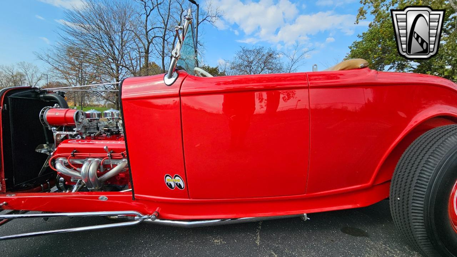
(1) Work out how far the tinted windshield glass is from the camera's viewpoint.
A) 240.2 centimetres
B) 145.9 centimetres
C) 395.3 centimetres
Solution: B) 145.9 centimetres
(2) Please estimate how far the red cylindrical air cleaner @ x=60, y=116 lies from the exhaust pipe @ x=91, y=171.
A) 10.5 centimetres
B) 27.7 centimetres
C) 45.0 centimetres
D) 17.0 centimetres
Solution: C) 45.0 centimetres
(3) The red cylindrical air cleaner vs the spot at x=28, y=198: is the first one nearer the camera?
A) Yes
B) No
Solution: B) No
